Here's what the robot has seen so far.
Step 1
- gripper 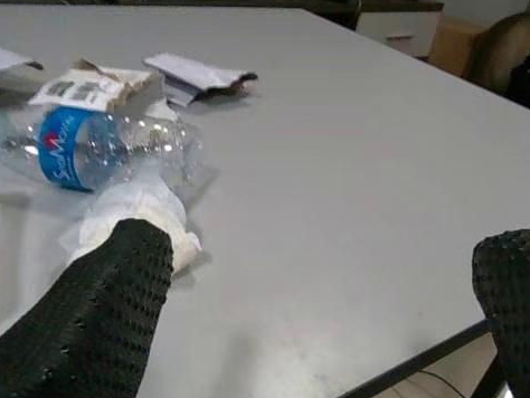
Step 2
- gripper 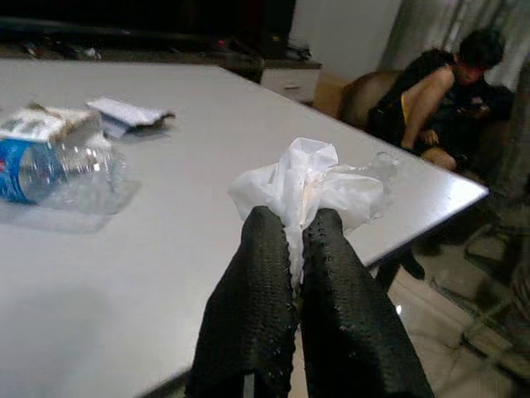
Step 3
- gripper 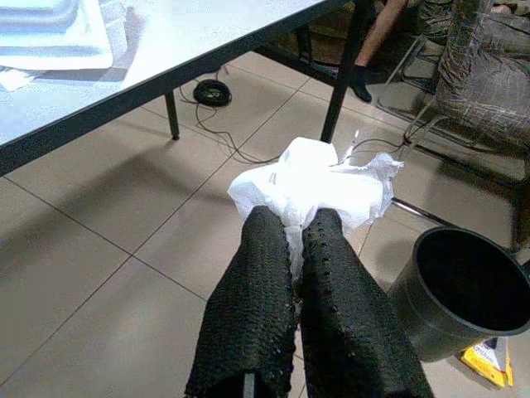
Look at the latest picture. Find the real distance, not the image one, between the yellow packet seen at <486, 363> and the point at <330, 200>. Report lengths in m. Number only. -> 0.932
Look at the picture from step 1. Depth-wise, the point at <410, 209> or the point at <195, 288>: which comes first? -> point at <195, 288>
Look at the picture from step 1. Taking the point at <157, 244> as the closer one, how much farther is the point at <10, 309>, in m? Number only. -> 0.117
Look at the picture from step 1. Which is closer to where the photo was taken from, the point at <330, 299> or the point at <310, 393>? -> point at <310, 393>
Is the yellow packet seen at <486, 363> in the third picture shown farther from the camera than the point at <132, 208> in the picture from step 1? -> yes
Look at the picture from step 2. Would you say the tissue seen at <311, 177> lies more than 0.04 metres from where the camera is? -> yes
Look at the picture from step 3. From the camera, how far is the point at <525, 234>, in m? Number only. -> 1.002
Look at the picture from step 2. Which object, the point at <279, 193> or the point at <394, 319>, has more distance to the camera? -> point at <279, 193>
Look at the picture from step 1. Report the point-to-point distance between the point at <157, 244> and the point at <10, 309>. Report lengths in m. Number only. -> 0.155
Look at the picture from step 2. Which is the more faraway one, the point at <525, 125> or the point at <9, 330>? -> point at <525, 125>
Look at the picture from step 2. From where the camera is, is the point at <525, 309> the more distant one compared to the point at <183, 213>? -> yes
